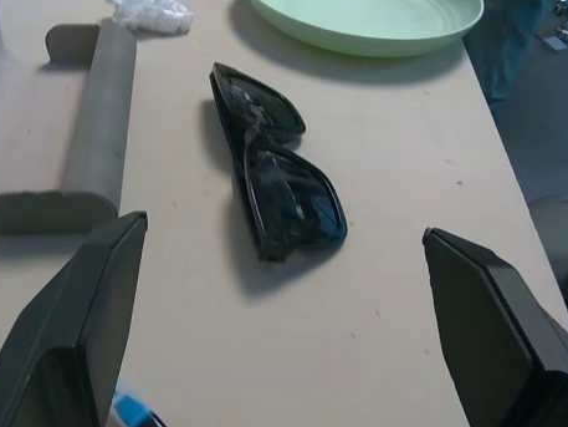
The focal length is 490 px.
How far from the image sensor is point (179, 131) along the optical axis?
11.50 inches

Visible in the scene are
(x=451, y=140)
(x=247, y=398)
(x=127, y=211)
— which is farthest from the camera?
(x=451, y=140)

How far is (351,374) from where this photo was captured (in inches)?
7.91

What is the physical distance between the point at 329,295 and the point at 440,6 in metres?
0.34

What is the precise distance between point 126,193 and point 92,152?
0.03 m

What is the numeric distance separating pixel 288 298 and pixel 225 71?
0.16 meters

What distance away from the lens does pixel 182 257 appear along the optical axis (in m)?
0.23

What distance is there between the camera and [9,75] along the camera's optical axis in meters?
0.31

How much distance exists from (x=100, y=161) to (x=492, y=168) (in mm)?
228

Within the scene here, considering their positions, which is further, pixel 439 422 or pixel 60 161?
pixel 60 161

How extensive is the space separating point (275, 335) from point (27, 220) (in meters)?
0.13

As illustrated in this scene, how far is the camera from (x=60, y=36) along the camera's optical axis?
12.28 inches

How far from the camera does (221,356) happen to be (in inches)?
7.81

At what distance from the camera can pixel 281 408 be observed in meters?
0.19

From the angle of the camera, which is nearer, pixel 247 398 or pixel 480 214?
pixel 247 398

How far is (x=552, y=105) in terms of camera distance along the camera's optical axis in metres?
1.78

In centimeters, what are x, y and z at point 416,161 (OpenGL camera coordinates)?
(7.9, 3.1, -30.3)

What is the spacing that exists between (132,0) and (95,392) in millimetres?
337

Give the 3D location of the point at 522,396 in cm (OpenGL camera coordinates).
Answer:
(3.9, -3.0, -8.4)

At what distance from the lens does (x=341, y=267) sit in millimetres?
239

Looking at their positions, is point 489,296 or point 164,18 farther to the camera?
point 164,18

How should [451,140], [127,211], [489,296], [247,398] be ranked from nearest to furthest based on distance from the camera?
[489,296], [247,398], [127,211], [451,140]

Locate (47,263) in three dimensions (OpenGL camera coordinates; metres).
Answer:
(-0.109, -0.023, -0.216)
